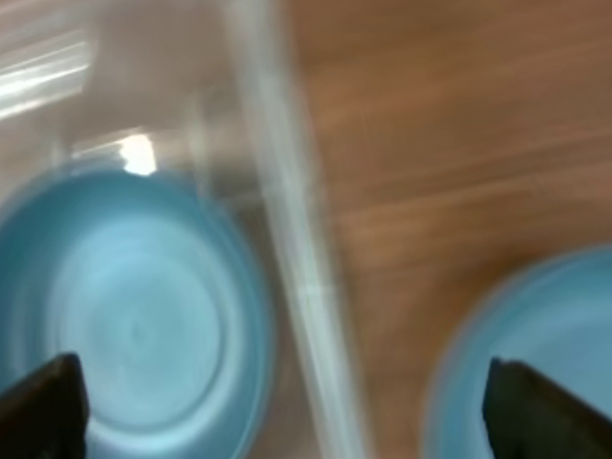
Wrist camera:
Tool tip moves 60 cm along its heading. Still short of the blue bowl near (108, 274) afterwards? No
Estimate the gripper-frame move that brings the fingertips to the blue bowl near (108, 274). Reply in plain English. In the gripper frame, the offset from the fingertips to the blue bowl near (108, 274) is 5.2 in left, 5.9 in down and 9.8 in forward.
